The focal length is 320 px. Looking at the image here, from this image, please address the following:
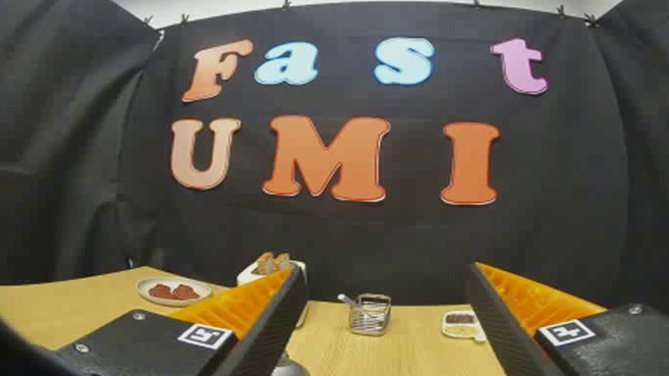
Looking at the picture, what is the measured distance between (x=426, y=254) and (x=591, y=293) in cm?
60.4

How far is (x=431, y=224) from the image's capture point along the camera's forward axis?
869 millimetres

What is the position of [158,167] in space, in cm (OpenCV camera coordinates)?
(-64.3, -6.9, 104.5)

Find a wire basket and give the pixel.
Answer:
(369, 314)

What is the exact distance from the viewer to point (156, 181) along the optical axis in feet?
3.421

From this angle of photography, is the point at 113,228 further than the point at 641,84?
Yes

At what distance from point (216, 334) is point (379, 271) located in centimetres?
85.4

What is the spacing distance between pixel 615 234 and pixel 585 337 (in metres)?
1.071

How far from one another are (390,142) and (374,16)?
1.697 ft

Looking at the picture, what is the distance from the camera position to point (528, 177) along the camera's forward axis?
81.8cm

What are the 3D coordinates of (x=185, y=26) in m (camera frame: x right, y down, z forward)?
(-0.661, -0.748, 1.085)

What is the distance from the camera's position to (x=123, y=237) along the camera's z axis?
99.1 centimetres

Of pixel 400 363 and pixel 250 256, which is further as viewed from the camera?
pixel 250 256

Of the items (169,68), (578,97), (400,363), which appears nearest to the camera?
(400,363)

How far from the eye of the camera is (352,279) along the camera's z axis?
90.5cm

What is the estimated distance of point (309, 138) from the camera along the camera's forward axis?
946mm

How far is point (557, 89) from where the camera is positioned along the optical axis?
0.806 meters

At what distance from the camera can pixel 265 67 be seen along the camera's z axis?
988 mm
